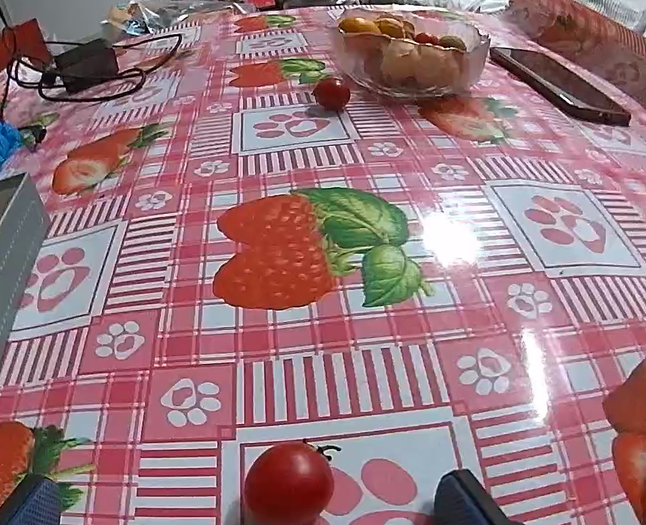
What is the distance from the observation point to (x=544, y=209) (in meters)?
0.21

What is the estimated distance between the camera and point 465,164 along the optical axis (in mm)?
237

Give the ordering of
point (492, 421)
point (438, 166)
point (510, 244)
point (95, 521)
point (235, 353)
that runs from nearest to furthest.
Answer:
point (95, 521) → point (492, 421) → point (235, 353) → point (510, 244) → point (438, 166)

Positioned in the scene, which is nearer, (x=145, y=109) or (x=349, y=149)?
(x=349, y=149)

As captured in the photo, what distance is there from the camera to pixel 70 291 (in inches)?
6.87

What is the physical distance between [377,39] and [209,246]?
19.0 cm

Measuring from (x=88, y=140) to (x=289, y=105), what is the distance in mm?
153

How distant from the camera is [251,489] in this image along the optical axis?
0.10 metres

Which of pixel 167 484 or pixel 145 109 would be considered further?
pixel 145 109

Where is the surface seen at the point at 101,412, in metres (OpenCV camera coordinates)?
(-0.073, 0.048, 0.129)

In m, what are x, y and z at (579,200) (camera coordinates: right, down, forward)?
(0.142, -0.040, 0.216)

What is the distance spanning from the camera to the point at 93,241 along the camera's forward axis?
0.657 feet

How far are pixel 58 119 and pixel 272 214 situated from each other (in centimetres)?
29.6

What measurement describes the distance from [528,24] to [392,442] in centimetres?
65.1

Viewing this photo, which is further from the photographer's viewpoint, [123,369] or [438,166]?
[438,166]

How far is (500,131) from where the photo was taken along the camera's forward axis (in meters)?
0.27

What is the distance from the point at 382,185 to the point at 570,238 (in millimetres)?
97

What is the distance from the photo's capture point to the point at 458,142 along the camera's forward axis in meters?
0.26

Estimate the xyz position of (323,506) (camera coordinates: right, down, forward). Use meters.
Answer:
(0.002, 0.060, 0.099)

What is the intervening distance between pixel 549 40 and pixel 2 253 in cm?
62.7

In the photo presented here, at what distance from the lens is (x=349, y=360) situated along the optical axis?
144 mm

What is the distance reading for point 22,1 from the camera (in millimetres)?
3100

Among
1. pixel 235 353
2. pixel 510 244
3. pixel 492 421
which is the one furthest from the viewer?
pixel 510 244
